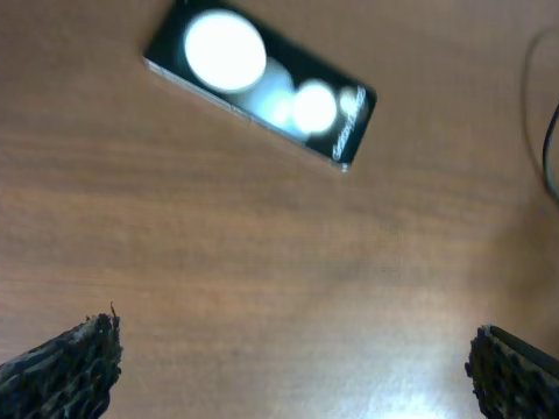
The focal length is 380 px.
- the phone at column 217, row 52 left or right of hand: left
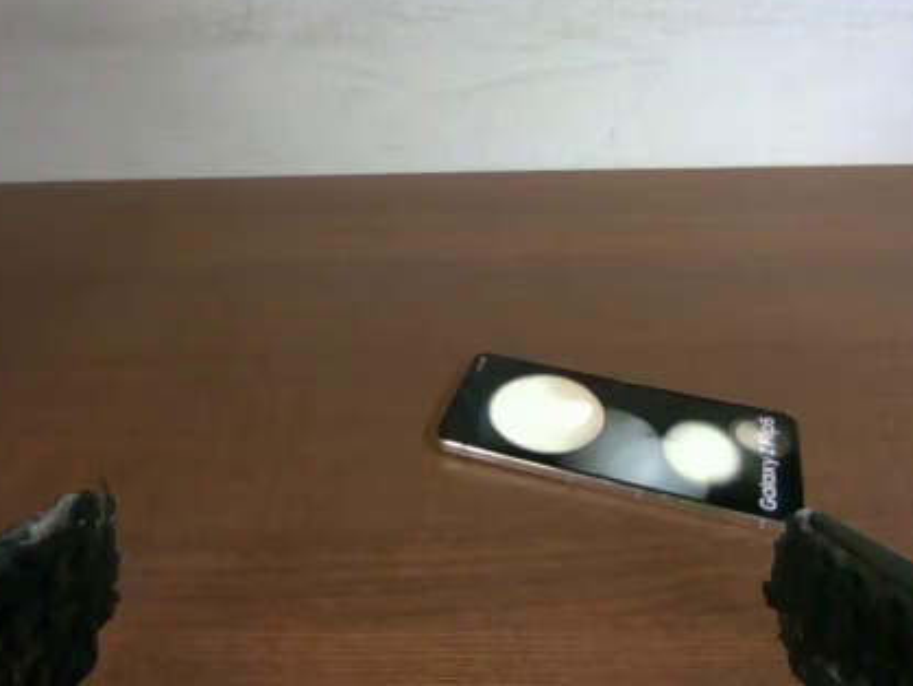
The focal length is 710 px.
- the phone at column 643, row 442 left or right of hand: right
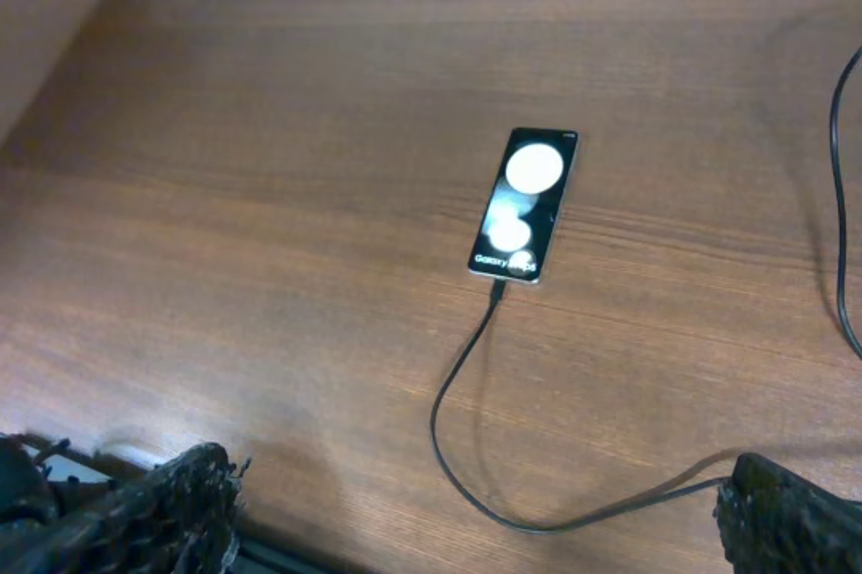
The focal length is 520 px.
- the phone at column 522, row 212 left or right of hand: right
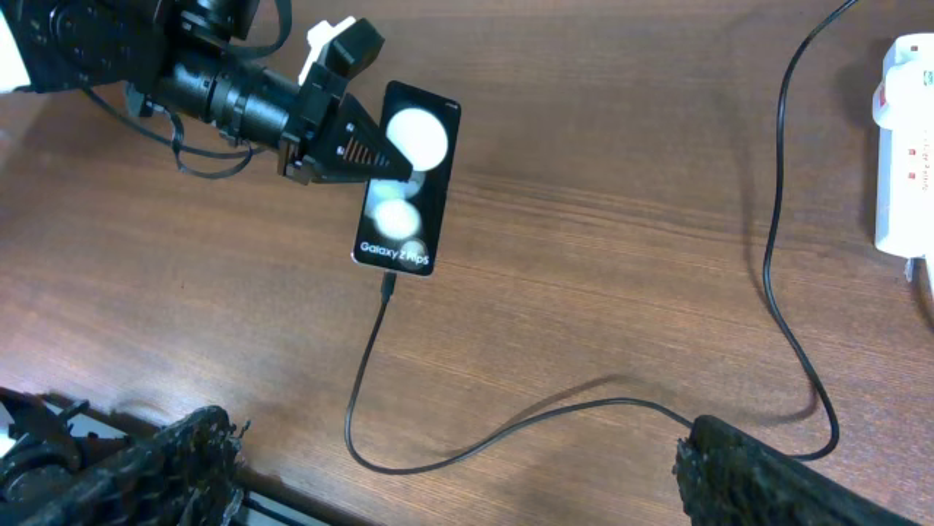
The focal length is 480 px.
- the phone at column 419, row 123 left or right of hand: left
